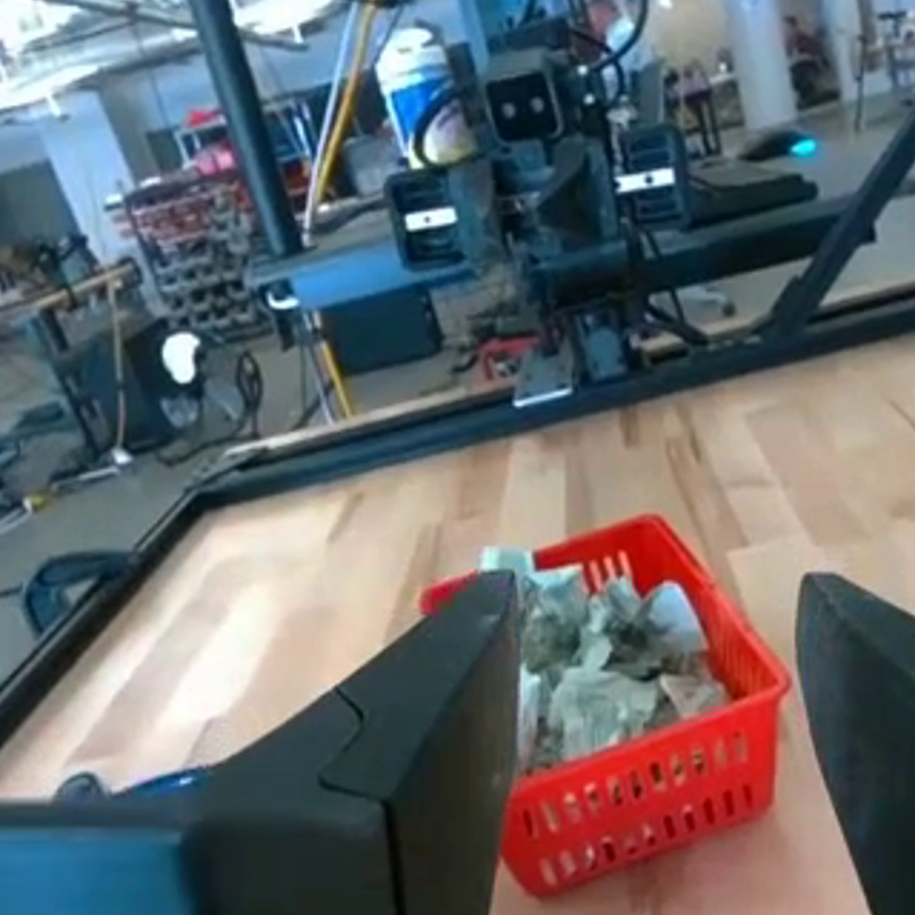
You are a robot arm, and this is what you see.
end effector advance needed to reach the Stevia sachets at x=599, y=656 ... 212 mm
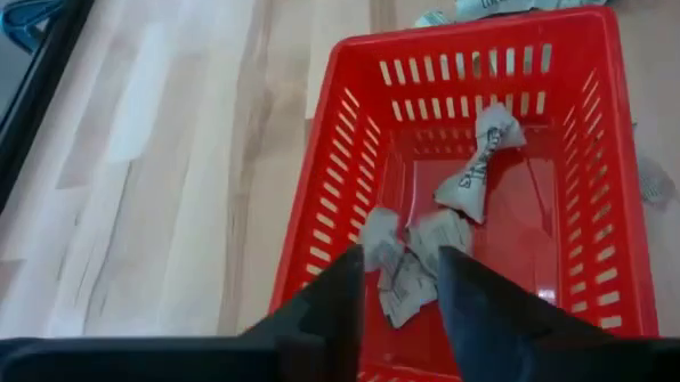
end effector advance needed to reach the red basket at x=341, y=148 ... 68 mm
